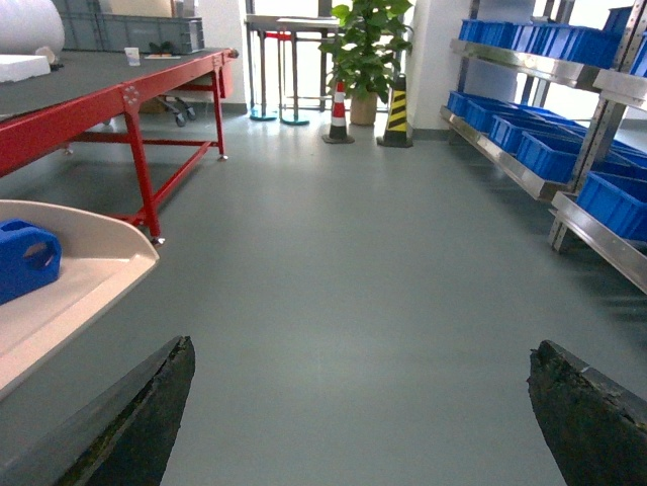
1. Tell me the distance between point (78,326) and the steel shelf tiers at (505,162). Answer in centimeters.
265 centimetres.
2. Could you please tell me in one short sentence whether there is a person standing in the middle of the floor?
No, nobody is standing there.
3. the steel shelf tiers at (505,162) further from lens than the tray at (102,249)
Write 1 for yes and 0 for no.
1
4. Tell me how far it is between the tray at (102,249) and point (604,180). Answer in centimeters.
197 centimetres.
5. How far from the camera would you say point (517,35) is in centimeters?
251 centimetres.
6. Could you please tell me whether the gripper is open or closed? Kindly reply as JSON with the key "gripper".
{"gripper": "open"}
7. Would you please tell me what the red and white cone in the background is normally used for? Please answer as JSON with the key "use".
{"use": "warning people of a hazard or marking off an area"}
